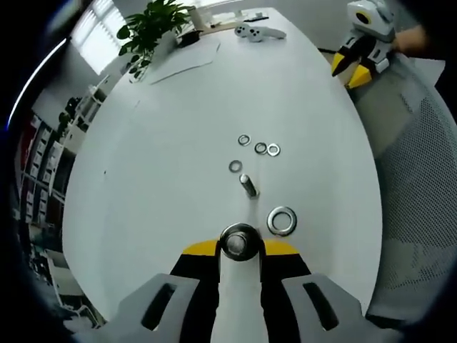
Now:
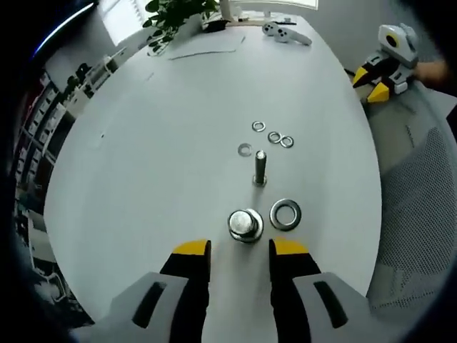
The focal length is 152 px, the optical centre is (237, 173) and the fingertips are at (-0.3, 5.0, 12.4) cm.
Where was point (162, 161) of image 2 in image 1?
[163, 187]
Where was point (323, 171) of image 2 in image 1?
[313, 172]
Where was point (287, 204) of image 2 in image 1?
[283, 211]
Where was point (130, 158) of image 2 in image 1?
[134, 189]
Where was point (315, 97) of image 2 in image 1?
[297, 95]
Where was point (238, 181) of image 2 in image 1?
[233, 195]
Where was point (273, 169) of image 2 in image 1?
[264, 181]
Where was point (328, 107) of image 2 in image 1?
[312, 103]
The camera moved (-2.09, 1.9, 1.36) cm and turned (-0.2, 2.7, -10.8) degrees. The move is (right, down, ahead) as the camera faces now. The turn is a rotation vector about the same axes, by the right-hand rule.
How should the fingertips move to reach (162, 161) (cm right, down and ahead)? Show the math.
Same point in image 1: (163, 187)
Lens distortion: too large to triangulate
Estimated depth ≈ 20.8 cm
Right of the camera ≈ -11.3 cm
Down from the camera ≈ -1.9 cm
Offset = (right, down, depth) - fingertips = (-11.3, -1.9, 20.8) - (-0.3, 5.0, 12.4) = (-11.0, -6.9, 8.4) cm
Would the fingertips close on that exact spot? no
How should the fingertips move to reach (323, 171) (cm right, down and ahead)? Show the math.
Same point in image 1: (313, 172)
Lens distortion: too large to triangulate
Estimated depth ≈ 17.5 cm
Right of the camera ≈ 11.3 cm
Down from the camera ≈ -0.3 cm
Offset = (right, down, depth) - fingertips = (11.3, -0.3, 17.5) - (-0.3, 5.0, 12.4) = (11.6, -5.3, 5.1) cm
Would the fingertips close on that exact spot? no
